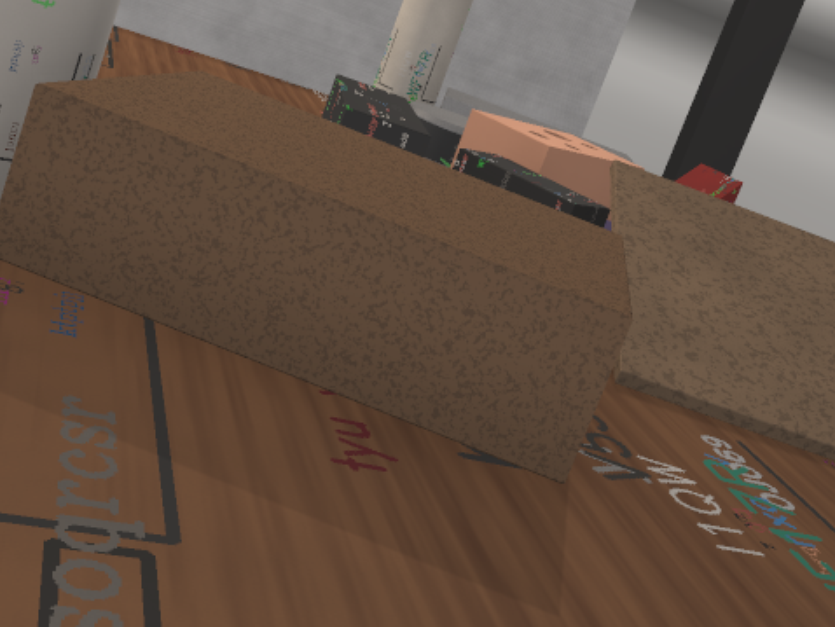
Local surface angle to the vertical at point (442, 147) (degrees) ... 0 deg
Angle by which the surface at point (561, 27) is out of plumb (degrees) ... 0 deg
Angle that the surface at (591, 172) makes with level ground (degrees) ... 90 deg
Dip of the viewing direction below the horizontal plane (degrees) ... 17 deg
